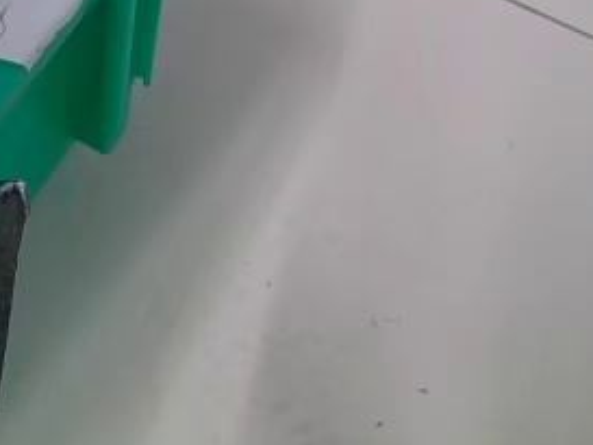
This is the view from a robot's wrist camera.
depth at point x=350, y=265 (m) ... 0.202
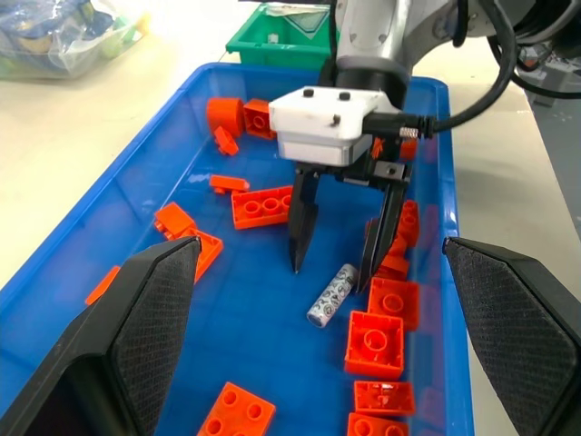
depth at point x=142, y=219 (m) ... 0.257
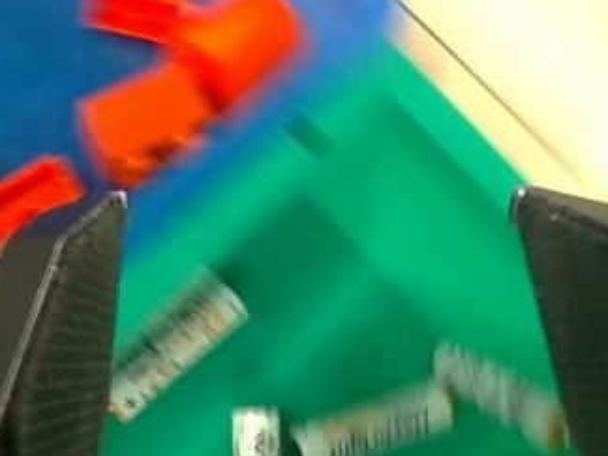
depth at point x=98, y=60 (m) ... 0.221
